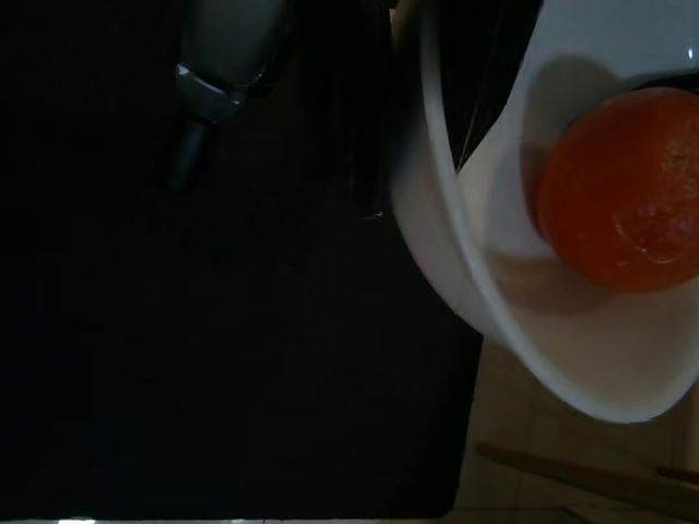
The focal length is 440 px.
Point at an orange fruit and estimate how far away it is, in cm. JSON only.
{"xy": [617, 195], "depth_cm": 10.4}
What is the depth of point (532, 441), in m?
0.904
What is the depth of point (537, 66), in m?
0.122
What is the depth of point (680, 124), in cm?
10.1
